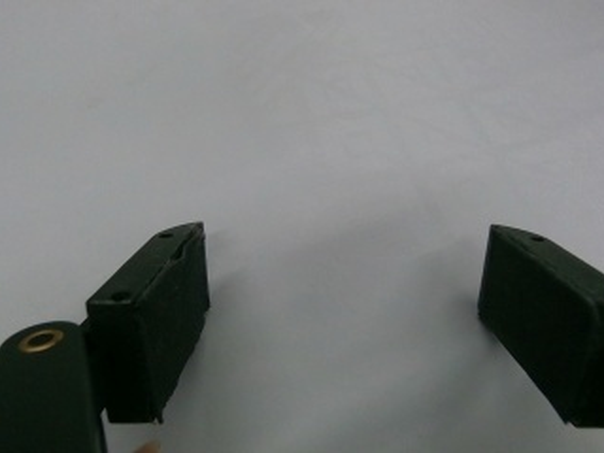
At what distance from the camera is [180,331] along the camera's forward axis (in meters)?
0.09

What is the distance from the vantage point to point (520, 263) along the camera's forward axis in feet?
0.34

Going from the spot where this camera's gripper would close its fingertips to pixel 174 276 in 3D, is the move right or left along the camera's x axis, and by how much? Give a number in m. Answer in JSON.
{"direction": "left", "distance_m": 0.036}

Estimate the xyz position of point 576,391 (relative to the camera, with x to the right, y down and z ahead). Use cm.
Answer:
(5.5, 3.3, 8.1)

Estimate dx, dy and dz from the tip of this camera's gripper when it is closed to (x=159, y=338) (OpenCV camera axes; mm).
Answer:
(-36, 13, -38)

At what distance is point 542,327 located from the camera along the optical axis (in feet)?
0.30

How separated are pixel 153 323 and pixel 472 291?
123 mm

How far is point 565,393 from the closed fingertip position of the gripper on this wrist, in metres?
0.06

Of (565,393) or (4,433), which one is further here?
(565,393)

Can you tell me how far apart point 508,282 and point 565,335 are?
0.096ft

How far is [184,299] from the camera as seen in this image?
0.09 meters

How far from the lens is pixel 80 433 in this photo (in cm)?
4.9

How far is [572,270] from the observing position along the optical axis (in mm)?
89

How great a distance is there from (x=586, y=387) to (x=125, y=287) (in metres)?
0.09

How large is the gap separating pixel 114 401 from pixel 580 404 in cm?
9.0

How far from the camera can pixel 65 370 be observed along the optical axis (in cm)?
5.7

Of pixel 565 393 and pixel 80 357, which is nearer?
pixel 80 357

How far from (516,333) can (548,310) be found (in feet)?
0.06

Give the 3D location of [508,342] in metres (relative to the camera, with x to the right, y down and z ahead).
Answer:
(0.057, 0.032, 0.111)

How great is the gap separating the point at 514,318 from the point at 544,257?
0.02m

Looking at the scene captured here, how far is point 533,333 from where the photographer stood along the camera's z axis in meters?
0.09

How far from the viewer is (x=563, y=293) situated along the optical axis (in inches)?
3.32

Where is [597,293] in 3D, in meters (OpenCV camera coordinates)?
(0.058, 0.013, 0.079)

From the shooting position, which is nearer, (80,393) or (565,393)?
(80,393)
